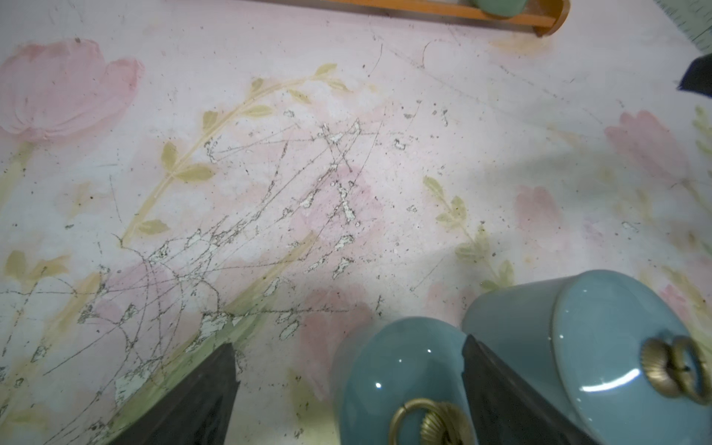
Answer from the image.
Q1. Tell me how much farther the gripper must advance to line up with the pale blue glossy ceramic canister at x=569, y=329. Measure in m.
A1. 0.020

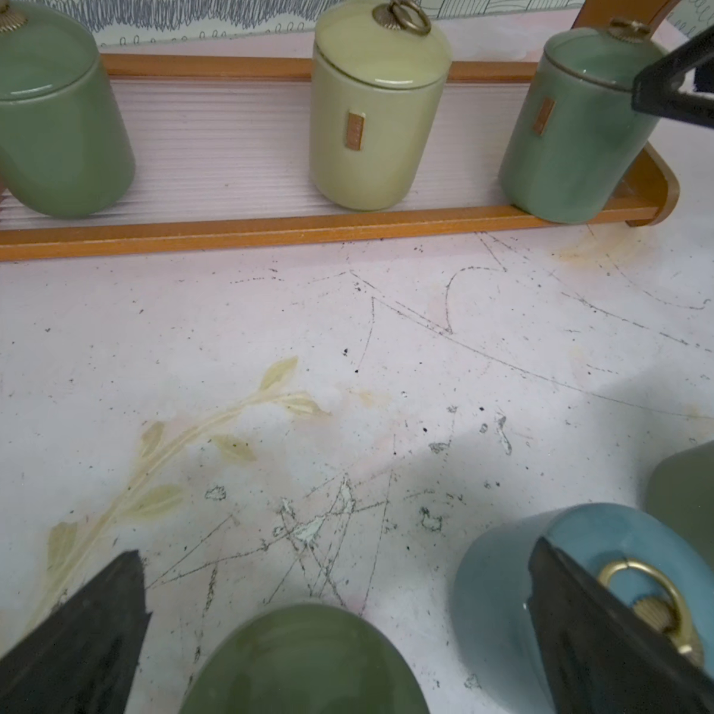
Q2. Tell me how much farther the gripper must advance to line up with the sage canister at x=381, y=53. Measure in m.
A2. 0.189

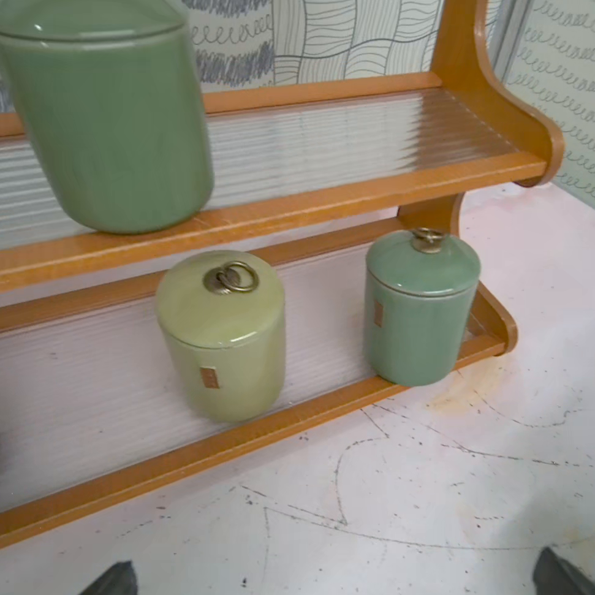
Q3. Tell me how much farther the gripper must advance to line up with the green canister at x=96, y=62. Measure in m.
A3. 0.109

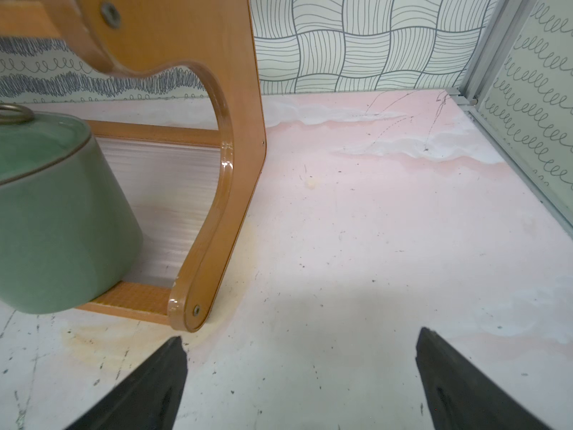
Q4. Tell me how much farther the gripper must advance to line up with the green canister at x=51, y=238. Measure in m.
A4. 0.036

